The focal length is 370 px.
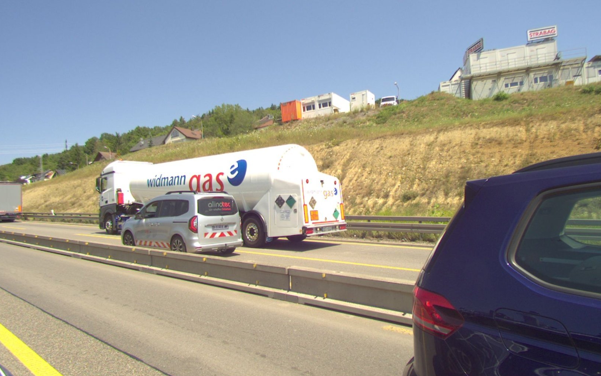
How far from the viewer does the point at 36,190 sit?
7083cm

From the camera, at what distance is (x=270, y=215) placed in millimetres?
11721

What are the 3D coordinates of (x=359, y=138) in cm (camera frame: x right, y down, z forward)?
(453, -370, 2854)

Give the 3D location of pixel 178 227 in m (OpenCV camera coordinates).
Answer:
(-3.21, 1.01, 9.74)

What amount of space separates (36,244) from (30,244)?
1.00 metres

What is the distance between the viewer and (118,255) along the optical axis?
907cm

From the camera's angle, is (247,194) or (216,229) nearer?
(216,229)

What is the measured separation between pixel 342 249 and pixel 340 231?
53cm

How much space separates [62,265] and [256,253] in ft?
16.5

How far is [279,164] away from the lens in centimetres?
1165

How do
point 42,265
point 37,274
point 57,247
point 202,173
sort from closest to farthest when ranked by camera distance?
point 37,274
point 42,265
point 57,247
point 202,173

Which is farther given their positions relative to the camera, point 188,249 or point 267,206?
point 267,206

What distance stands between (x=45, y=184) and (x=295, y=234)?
7961 centimetres

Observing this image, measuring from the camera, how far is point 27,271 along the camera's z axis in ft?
27.8

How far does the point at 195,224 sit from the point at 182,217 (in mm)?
612

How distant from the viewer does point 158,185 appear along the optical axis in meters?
16.2

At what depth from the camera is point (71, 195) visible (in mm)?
52790

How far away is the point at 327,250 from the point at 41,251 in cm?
977

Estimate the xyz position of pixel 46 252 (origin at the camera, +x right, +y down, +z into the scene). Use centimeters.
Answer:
(-851, 208, 1232)

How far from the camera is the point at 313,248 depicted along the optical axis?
38.6ft

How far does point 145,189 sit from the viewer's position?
17043mm

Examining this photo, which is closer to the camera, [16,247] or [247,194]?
[247,194]

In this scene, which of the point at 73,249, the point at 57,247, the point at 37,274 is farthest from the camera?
the point at 57,247
